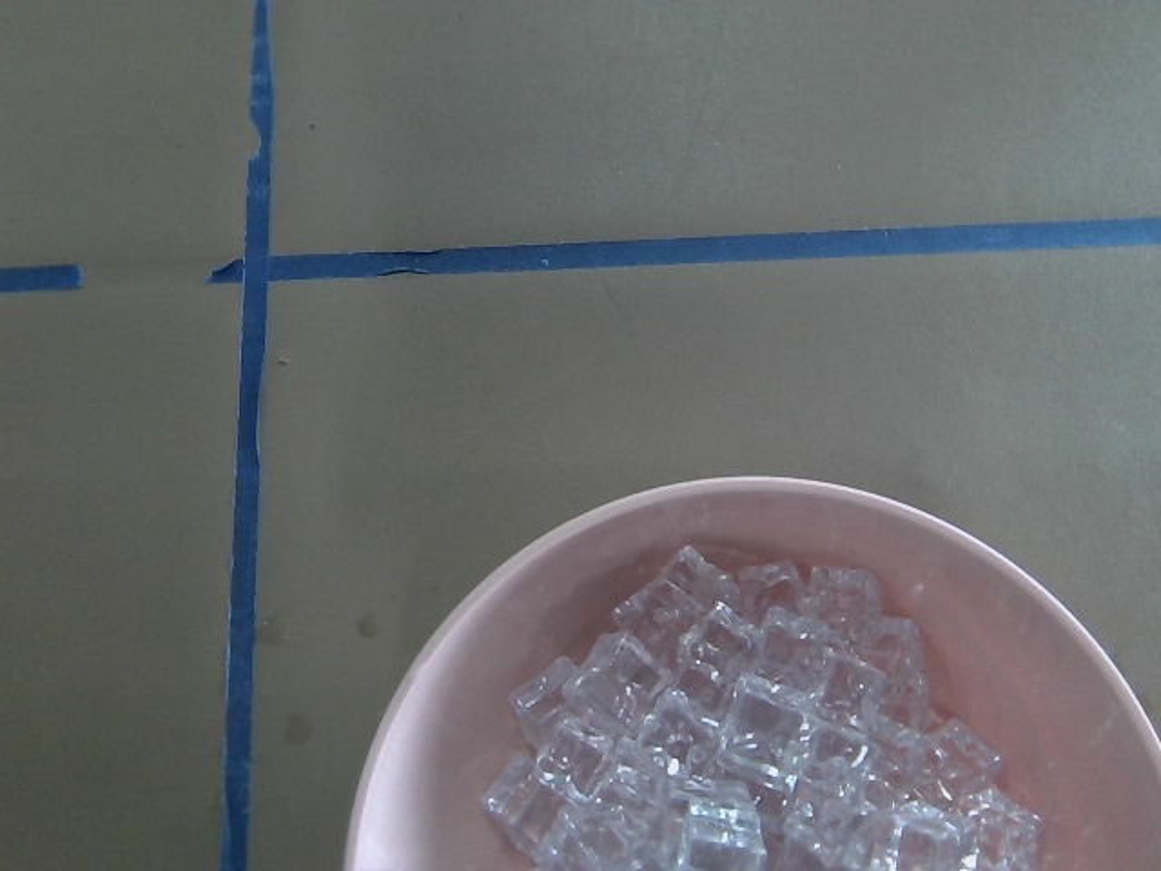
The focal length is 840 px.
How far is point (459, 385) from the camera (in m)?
0.321
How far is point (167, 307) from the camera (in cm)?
33.2
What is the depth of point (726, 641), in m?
0.260
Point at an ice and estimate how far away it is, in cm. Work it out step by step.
Position in the image: (537, 703)
Opposite edges: (520, 725), (576, 670)
Size in pixels = sqrt((576 - 520)**2 + (725 - 670)**2) = 78 px
Physical size ~ 2.5 cm
Depth = focal length * physical size / size in pixels = 840 * 2.5 / 78 = 26.9 cm
